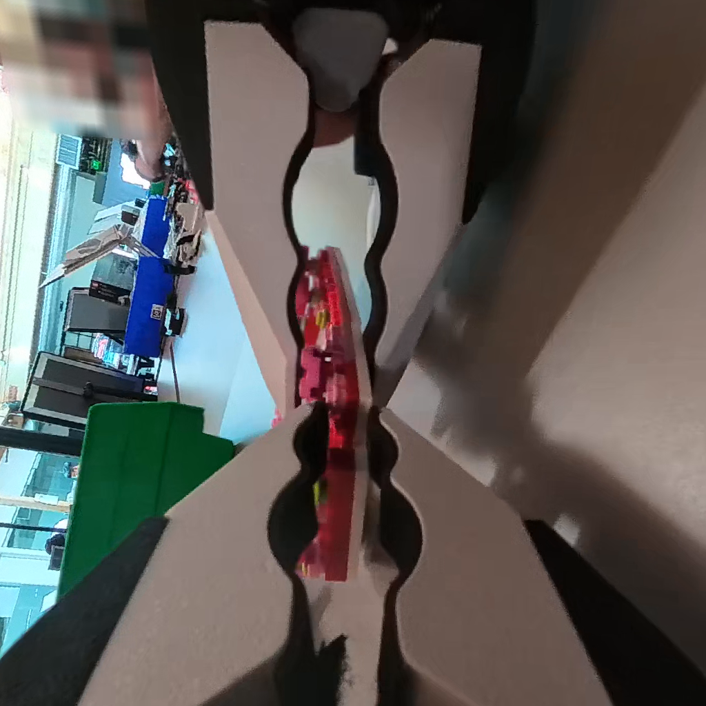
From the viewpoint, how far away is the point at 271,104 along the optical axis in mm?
151

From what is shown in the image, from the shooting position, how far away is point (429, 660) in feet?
0.212

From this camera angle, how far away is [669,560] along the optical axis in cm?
9.4

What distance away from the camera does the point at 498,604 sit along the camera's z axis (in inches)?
2.91

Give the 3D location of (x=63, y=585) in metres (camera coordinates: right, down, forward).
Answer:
(-0.182, 0.147, 0.321)

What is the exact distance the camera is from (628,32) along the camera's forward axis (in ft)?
0.484

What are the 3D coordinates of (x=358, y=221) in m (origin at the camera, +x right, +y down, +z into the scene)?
(0.002, -0.058, 0.287)

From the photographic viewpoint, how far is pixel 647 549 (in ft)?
0.323

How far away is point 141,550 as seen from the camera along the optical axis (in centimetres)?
8.3

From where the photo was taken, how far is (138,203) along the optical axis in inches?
136.13

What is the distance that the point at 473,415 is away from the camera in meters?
0.158
